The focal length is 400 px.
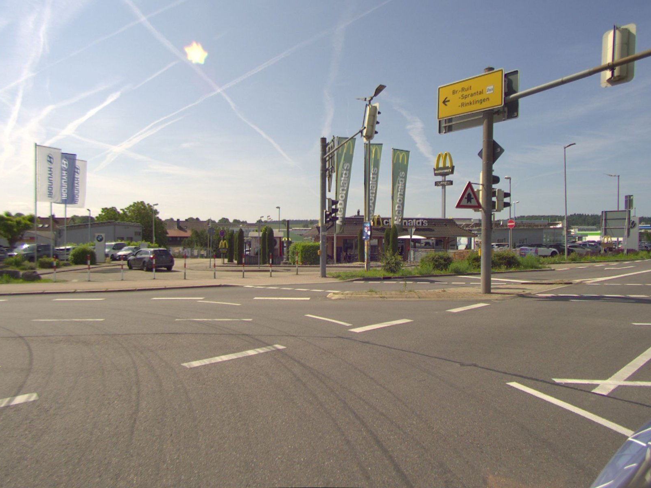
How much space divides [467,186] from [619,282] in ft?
25.0

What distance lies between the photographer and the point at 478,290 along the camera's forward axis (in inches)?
472

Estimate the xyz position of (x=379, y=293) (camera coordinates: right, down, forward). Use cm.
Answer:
(157, 137, 1175)

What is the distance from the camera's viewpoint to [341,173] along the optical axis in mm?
29200

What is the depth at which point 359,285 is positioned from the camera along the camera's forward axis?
49.1 feet

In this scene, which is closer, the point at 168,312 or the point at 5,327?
the point at 5,327

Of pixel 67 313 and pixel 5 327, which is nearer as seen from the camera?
pixel 5 327

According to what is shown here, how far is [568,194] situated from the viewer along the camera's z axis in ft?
104

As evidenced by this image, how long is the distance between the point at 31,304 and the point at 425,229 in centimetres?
3539

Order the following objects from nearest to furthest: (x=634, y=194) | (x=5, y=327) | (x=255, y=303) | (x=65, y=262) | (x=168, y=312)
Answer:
1. (x=5, y=327)
2. (x=168, y=312)
3. (x=255, y=303)
4. (x=65, y=262)
5. (x=634, y=194)

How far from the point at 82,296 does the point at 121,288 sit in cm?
157

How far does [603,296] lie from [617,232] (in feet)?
110

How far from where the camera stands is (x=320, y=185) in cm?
1823

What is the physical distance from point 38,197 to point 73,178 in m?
3.07

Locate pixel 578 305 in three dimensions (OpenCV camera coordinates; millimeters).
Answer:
(5880, 1373, 9541)

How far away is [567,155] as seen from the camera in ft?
104

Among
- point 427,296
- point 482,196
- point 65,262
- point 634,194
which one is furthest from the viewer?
point 634,194

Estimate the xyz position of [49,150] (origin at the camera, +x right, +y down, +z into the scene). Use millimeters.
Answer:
(-18799, -6148, 27071)

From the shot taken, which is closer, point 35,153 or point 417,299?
point 417,299

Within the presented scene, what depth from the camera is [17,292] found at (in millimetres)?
14062

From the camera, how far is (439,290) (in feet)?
39.4

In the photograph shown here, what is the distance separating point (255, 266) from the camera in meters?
30.0

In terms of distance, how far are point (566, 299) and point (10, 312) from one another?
45.8ft
